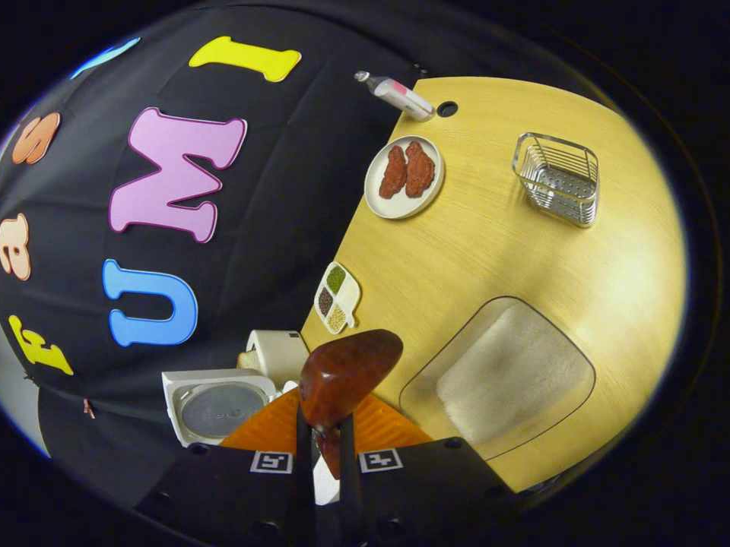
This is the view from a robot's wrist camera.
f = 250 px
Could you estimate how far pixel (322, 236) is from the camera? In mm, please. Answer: Roughly 672 millimetres from the viewpoint.
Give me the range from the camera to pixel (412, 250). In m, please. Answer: 0.452 metres or so.
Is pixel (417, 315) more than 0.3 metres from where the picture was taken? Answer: yes
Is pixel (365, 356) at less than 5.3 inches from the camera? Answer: yes
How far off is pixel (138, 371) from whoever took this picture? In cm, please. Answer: I'd say 47.0 centimetres.
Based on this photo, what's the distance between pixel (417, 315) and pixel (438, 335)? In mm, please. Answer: That's roughly 59 millimetres.
